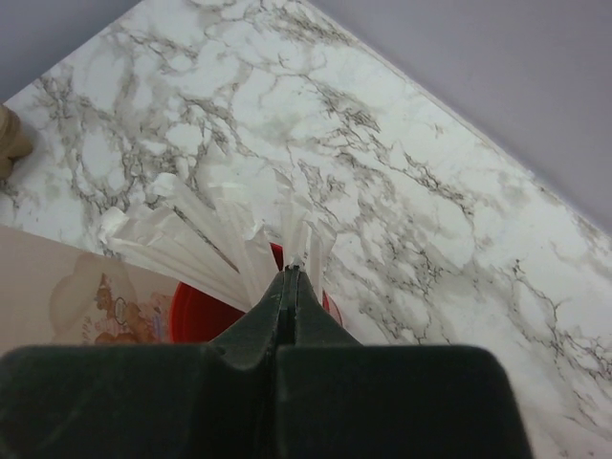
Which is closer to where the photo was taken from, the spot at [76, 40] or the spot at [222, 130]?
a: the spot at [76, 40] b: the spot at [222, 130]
b
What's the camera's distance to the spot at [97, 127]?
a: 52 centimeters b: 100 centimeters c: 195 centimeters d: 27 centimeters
a
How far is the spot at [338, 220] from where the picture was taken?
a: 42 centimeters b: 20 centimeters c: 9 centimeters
a
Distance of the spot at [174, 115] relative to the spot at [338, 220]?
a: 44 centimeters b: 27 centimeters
b
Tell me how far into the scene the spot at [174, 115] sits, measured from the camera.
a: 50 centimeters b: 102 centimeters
a
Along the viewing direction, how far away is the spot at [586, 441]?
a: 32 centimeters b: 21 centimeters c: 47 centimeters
a
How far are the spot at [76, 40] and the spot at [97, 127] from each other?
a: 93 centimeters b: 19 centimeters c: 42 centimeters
b
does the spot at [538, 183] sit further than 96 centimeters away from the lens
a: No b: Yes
a
